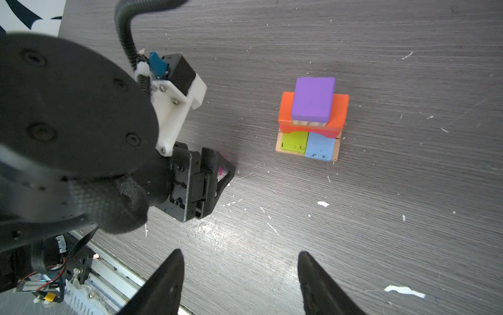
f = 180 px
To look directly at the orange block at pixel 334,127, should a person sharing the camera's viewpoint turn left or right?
right

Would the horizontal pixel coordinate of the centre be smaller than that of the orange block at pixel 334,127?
yes

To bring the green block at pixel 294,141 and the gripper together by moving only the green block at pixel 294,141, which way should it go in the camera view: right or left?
left

